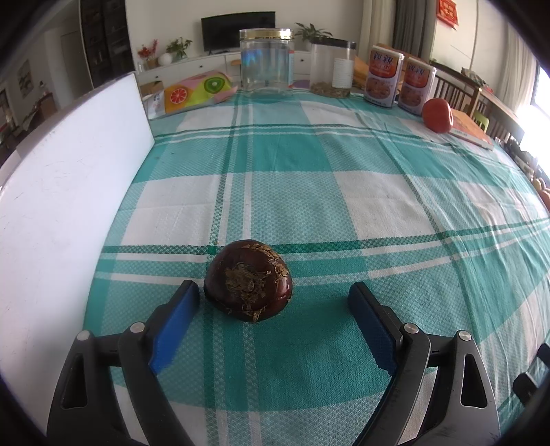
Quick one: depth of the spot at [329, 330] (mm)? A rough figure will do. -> 101
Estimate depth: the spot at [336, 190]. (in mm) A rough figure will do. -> 166
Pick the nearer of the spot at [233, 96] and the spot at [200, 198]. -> spot at [200, 198]
